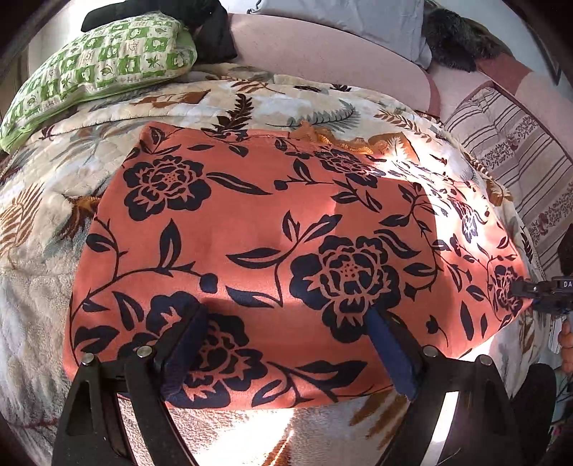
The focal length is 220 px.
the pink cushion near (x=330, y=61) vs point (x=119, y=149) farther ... the pink cushion near (x=330, y=61)
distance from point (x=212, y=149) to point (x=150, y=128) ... 7.9cm
